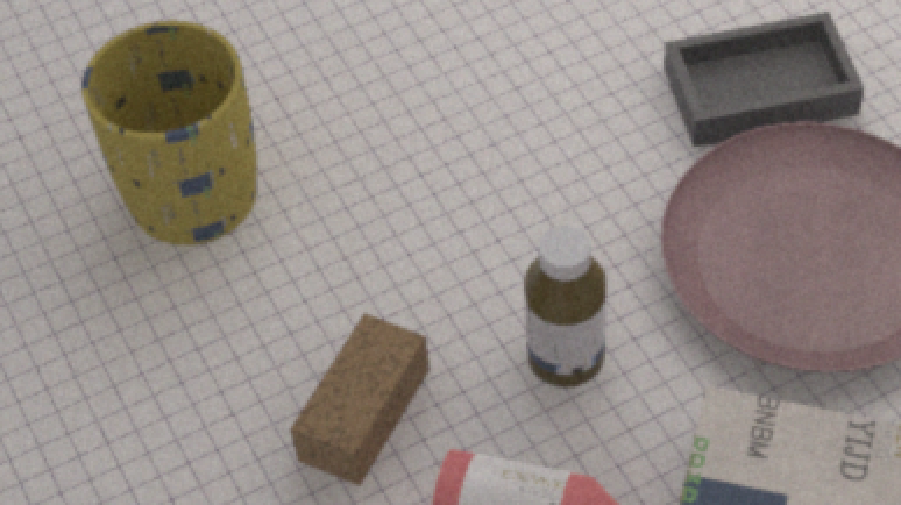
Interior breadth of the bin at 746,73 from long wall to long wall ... 6.0 centimeters
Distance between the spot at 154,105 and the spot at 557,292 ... 32.9 centimeters
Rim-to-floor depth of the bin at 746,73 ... 2.0 centimeters
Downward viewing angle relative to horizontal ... 53 deg
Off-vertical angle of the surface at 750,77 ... 90 deg
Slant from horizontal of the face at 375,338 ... 0 deg
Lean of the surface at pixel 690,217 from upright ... 67 deg
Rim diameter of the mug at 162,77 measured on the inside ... 9.1 centimeters
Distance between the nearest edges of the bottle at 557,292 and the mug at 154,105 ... 20.8 centimeters
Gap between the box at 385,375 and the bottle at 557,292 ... 6.1 centimeters
